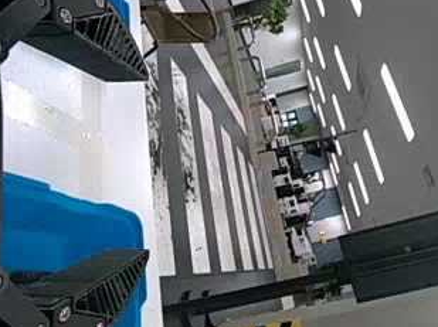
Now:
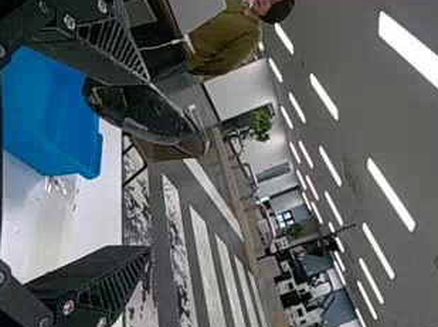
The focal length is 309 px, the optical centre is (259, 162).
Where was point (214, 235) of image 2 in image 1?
[219, 126]
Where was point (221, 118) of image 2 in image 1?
[233, 2]
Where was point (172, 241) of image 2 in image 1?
[179, 125]
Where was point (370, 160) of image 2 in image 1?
[384, 66]
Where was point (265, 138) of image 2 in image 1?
[279, 30]
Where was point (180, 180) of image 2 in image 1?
[188, 66]
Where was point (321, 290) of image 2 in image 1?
[313, 187]
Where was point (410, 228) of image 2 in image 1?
[408, 139]
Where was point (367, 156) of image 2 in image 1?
[382, 61]
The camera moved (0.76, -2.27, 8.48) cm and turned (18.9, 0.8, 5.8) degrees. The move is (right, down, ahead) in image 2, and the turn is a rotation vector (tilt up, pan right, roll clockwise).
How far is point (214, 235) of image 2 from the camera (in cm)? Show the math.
In image 1: (219, 126)
Lens distortion: small
With the camera's turn undone = (219, 126) rotated by (-18.9, -0.8, -5.8) degrees = (216, 234)
Disparity in x = 216 − 214 = 2 px, too small to triangulate
Depth by eye ≈ 462.9 cm
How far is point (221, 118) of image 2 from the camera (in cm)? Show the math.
In image 1: (233, 2)
Lens distortion: small
With the camera's turn undone = (233, 2) rotated by (-18.9, -0.8, -5.8) degrees = (222, 119)
Disparity in x = 222 − 221 = 1 px, too small to triangulate
Depth by eye ≈ 890.3 cm
